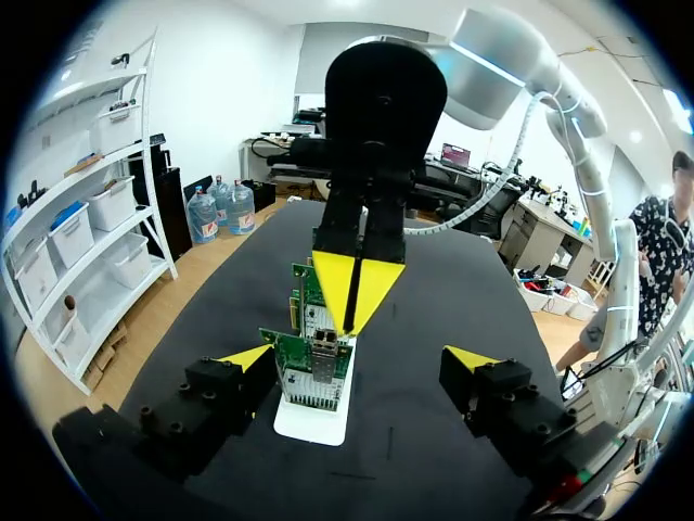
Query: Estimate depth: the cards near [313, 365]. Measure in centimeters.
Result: Approximately 14.2cm.
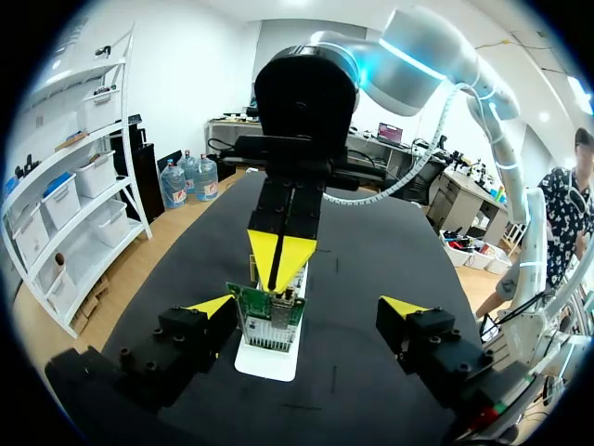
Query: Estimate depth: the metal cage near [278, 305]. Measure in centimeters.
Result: Approximately 14.2cm.
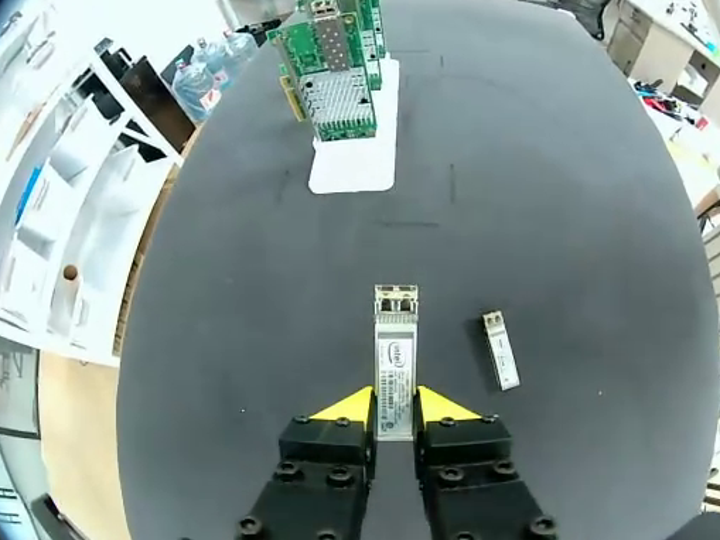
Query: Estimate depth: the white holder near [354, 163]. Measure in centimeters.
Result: Approximately 27.6cm.
